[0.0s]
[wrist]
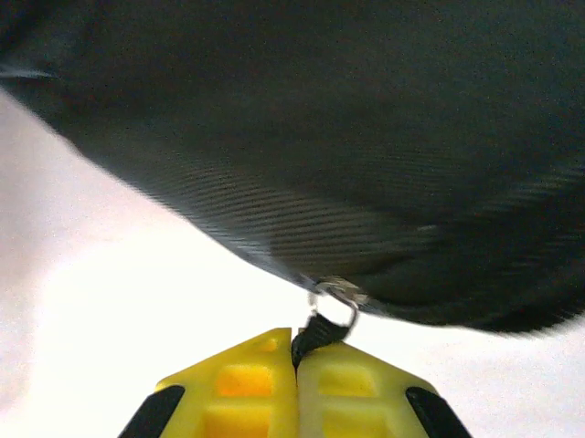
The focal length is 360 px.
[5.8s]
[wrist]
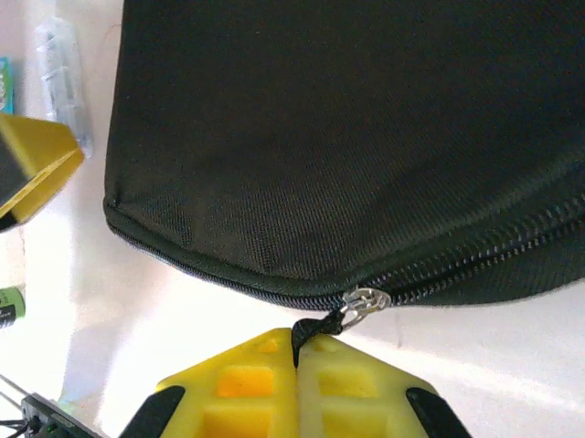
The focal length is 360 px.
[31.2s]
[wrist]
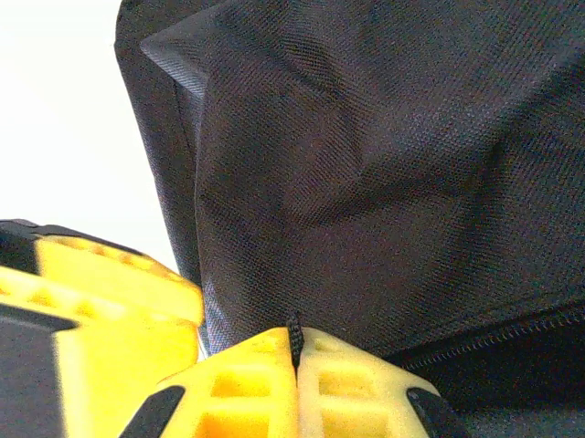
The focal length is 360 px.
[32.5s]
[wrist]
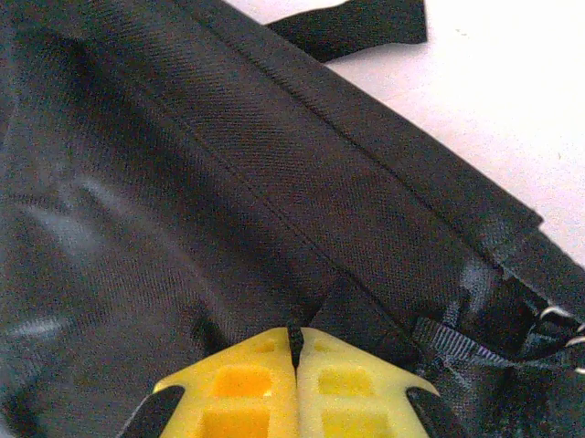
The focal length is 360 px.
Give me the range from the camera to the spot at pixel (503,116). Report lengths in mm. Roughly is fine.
156 millimeters
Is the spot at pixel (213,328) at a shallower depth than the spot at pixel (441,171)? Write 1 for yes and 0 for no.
0
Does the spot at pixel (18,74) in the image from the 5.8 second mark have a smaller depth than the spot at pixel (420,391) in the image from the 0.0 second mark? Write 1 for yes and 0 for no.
0
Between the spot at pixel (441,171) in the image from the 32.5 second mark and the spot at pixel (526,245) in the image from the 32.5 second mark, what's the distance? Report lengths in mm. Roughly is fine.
32 millimeters
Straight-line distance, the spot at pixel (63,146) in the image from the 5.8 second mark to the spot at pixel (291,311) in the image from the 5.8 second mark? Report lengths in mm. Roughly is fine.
166 millimeters
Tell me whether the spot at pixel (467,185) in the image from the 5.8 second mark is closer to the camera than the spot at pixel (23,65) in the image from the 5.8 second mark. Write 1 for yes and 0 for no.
1
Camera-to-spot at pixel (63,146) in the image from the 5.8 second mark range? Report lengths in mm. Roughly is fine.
198 millimeters
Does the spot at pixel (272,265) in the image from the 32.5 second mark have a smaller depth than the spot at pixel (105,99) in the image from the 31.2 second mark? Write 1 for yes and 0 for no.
1
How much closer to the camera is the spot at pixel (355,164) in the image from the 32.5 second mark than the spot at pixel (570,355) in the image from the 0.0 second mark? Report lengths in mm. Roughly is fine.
22 millimeters
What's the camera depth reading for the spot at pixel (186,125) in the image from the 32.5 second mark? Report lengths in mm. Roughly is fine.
142 millimeters
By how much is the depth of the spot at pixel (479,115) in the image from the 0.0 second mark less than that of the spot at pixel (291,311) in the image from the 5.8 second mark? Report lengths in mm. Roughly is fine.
109 millimeters
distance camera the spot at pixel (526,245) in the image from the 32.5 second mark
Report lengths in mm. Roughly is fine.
101 millimeters
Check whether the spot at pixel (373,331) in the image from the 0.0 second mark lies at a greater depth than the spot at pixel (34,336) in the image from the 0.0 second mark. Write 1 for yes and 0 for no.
0
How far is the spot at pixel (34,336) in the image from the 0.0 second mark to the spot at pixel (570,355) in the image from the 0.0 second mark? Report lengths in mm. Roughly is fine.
349 millimeters
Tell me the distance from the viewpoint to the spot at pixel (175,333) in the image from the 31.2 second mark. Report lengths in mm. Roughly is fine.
101 millimeters
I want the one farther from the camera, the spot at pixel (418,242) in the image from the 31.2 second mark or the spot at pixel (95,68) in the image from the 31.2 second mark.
the spot at pixel (95,68) in the image from the 31.2 second mark
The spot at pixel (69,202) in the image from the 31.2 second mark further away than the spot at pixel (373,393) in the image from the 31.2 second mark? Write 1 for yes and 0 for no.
1
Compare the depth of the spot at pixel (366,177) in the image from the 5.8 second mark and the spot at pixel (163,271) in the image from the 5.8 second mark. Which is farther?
the spot at pixel (163,271) in the image from the 5.8 second mark
